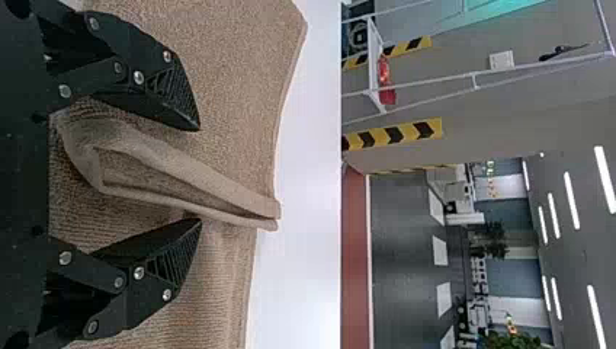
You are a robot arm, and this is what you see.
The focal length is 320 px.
**Question:** Give an estimate of the distance between pixel (481, 278) and pixel (313, 95). [m]
**Answer:** Somewhere around 14.53 m.

**Question:** Please verify whether the lens is less than 0.13 m from pixel (247, 83).
**Answer:** no

**Question:** How long would a straight line from pixel (552, 217) to pixel (247, 83) be? [m]
**Answer:** Roughly 10.85 m.

**Question:** pixel (535, 313) or pixel (544, 167) nearer to camera
**Answer:** Going with pixel (544, 167).

**Question:** which is nearer, pixel (481, 278) or pixel (552, 217)
**Answer:** It's pixel (552, 217).

**Question:** Looking at this photo, is pixel (313, 95) or pixel (577, 301) farther from where the picture was taken?
**Answer:** That would be pixel (577, 301).

